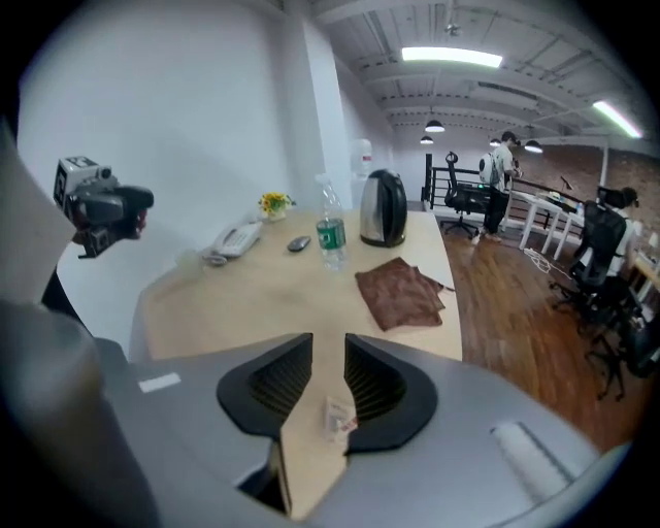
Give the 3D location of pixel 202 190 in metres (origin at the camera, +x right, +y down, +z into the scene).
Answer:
(-0.644, -0.351, 0.614)

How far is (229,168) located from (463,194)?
277.5cm

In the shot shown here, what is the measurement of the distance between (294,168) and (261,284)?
1.14 m

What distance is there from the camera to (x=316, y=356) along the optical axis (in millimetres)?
210

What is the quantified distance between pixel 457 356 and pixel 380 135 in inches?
195.18

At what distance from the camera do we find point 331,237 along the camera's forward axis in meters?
0.34

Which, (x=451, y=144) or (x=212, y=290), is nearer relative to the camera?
(x=212, y=290)

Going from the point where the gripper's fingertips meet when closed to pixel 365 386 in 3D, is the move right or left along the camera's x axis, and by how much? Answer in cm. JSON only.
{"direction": "right", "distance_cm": 2.8}

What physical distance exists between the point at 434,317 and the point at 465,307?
129.1cm

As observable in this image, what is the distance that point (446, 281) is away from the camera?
0.30m

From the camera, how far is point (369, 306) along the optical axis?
273mm

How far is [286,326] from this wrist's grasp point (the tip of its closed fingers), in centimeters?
18.5

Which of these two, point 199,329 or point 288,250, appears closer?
point 199,329

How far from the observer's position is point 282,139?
977 millimetres

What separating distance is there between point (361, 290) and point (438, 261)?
23.3cm

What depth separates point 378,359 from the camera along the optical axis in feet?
0.23

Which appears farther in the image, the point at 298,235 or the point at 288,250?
the point at 298,235

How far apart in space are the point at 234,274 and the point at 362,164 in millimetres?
1784

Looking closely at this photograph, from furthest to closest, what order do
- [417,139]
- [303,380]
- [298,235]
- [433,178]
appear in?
1. [417,139]
2. [433,178]
3. [298,235]
4. [303,380]

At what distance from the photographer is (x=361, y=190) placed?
1.69m

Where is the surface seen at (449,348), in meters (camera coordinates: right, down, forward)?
(0.177, 0.132, 0.182)

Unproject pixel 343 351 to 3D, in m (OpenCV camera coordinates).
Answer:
(0.020, 0.136, 0.212)

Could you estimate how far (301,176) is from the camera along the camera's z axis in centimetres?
120.2

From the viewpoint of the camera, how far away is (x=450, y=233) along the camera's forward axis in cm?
211.6

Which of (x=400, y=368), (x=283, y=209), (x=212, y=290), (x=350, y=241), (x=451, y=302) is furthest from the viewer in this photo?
(x=283, y=209)

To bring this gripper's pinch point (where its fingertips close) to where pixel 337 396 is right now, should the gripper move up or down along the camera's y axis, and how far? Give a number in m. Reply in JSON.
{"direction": "down", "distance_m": 0.118}

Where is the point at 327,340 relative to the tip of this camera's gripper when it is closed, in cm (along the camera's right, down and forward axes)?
(0.2, 7.6, 12.5)
